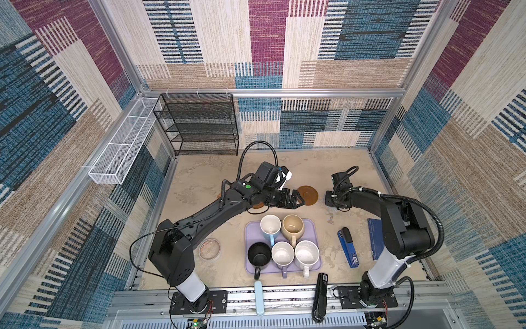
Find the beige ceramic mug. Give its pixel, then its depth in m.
(292, 227), 0.914 m
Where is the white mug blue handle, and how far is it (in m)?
(269, 224), 0.888 m
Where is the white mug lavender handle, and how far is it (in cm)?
(283, 253), 83.7 cm
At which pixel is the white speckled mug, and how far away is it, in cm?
(307, 252), 84.4 cm
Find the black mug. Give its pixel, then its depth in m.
(259, 253), 0.841 m
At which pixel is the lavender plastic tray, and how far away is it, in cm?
(254, 233), 90.3 cm
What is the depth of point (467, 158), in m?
0.676
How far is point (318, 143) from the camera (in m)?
1.241
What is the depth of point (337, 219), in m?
0.956
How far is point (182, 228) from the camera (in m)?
0.457
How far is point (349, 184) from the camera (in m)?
0.794
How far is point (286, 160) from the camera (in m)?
1.178
